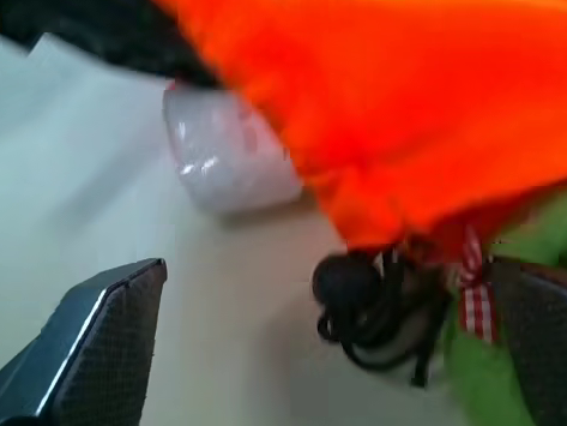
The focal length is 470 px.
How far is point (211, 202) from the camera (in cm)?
13.4
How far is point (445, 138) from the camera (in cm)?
9.6
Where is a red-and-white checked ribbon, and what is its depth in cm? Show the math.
Pixel: (477, 306)
Opposite edges: (468, 228), (479, 337)
Size in the image = √((479 - 468)² + (337 - 228)²) = 110 px
Real size ≈ 2.3 cm
Depth = focal length · real size / size in the image = 470 · 2.3 / 110 = 9.8 cm
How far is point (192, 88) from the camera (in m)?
0.135
